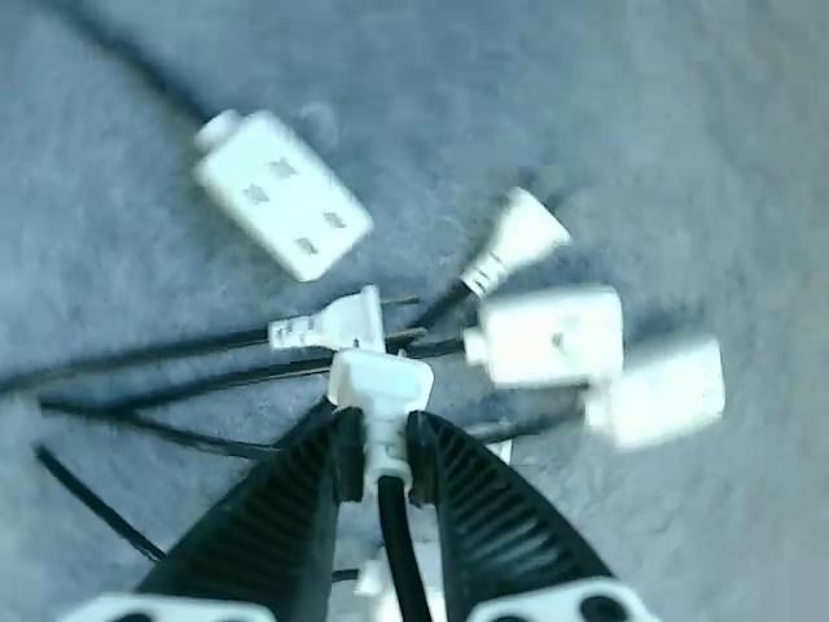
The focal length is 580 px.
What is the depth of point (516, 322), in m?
0.209
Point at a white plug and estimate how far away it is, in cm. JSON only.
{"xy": [378, 386], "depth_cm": 13.3}
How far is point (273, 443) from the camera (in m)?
0.212
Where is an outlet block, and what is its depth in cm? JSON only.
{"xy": [283, 195], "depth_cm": 18.1}
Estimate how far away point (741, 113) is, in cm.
23.7
